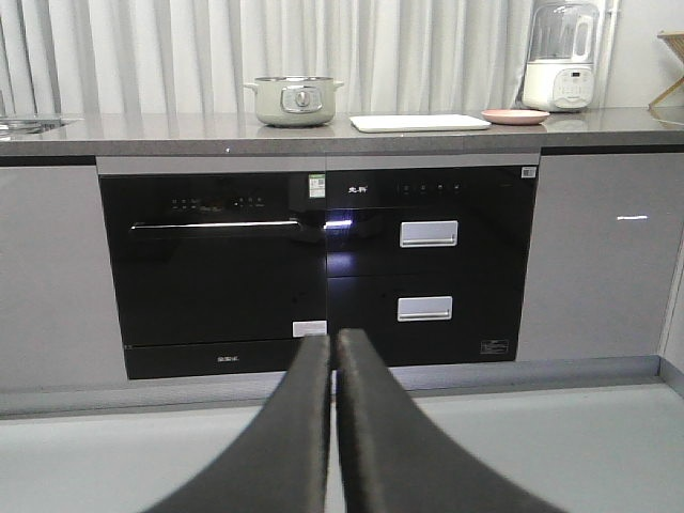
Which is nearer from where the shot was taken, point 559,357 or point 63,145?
point 63,145

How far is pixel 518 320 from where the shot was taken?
1628 millimetres

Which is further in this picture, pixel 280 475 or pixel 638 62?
pixel 638 62

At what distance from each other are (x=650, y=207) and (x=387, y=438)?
67.73 inches

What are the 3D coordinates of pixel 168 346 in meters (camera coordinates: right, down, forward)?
(-0.466, 0.326, 1.550)

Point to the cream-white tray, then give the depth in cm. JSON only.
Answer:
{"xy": [419, 122], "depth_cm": 159.2}

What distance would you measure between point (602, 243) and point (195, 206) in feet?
3.835

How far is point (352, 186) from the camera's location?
144.0 cm

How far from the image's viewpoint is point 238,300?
1.517 metres

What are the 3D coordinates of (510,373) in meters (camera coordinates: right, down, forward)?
(0.580, 0.443, 1.699)

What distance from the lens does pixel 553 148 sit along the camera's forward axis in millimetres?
1450

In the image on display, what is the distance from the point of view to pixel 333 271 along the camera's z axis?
59.86 inches

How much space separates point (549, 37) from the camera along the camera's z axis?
6.309ft

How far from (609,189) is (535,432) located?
2.357ft

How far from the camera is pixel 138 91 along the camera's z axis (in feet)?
6.400

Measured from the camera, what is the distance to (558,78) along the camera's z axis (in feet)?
5.909

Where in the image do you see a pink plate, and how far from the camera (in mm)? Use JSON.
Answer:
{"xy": [514, 115], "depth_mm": 1588}

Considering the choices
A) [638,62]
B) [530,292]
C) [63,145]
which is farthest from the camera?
[638,62]

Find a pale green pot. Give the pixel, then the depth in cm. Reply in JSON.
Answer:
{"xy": [295, 100], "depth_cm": 149.9}
